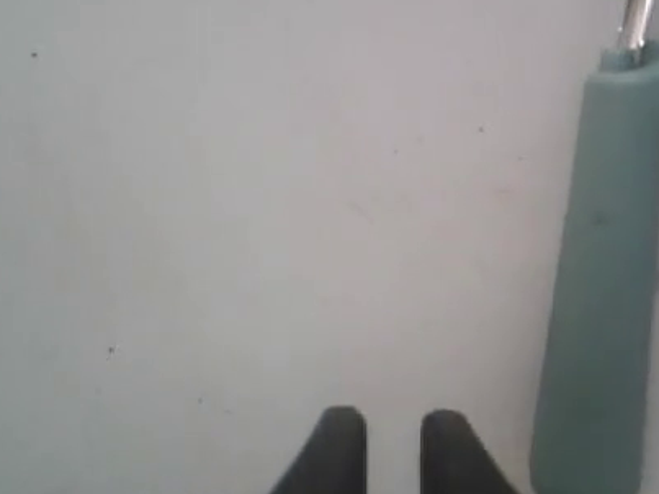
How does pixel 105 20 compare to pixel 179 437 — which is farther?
pixel 179 437

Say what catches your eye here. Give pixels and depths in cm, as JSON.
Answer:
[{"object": "pale teal peeler", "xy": [605, 277], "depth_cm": 15.9}]

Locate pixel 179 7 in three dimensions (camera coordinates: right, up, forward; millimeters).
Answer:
(-30, 47, 164)

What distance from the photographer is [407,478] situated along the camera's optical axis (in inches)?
7.57

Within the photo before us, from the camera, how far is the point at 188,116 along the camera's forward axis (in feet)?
0.556

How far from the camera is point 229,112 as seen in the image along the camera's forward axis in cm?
16.9

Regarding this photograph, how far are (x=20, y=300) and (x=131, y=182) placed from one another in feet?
0.118

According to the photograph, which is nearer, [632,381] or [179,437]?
[632,381]

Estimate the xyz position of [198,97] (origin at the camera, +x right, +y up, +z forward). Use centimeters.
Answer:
(-2.7, 3.1, 16.9)

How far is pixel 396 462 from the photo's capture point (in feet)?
0.628

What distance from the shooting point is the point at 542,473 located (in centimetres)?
17.3

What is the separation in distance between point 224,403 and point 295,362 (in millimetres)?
19

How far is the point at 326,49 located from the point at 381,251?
4.4 centimetres

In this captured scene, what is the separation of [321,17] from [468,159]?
0.139 feet

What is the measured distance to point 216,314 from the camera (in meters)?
0.181

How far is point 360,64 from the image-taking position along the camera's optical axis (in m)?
0.166

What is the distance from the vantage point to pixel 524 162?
0.172 metres
